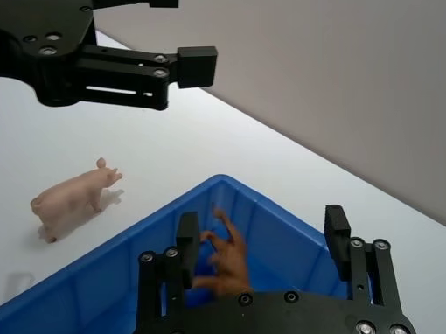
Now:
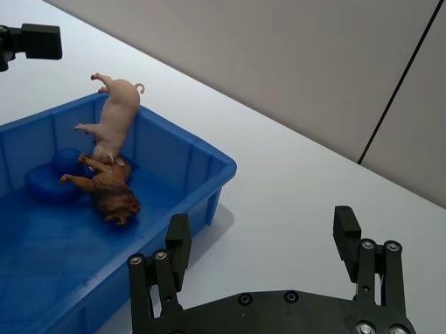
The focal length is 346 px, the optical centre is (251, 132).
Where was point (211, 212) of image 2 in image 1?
hidden
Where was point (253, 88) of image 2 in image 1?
[353, 151]
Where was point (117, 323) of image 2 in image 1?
out of view
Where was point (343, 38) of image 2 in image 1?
out of view
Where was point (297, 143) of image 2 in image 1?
[408, 219]
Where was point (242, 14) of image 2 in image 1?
[346, 75]
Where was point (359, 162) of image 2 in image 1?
out of view
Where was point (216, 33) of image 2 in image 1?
[314, 92]
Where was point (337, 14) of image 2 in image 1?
out of view
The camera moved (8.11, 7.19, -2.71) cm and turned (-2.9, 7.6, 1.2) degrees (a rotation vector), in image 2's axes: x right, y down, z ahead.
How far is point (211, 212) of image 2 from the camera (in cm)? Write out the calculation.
Same point in image 1: hidden, so can't triangulate
Depth by eye ≈ 33.4 cm
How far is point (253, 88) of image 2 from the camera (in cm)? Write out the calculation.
Same point in image 1: (353, 151)
Lens distortion: small
Corrected for the turn = (353, 151) rotated by (2.9, -7.6, -1.2) degrees = (305, 132)
Parallax in x = 305 - 253 = 52 px
Pixels from centre = 305 - 251 = 54 px
Depth = (focal length × move right - pixels from centre × move ahead) / parallax = (346 × 8.11 - 54 × (-2.71)) / 52 = (2806.06 - (-146.34)) / 52 = 2952.4 / 52 = 56.8 cm
